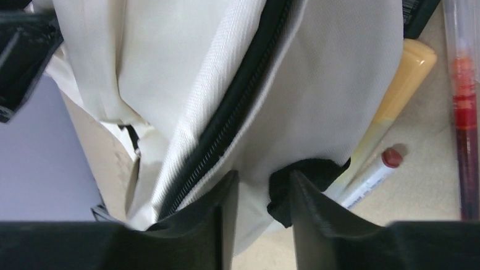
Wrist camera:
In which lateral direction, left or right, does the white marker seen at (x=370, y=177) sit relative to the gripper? right
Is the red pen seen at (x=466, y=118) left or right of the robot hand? right
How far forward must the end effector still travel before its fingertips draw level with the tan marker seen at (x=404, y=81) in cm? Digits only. 3.3
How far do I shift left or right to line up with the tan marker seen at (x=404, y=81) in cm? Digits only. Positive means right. 7.4
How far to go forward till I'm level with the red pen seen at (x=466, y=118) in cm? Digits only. 1.4
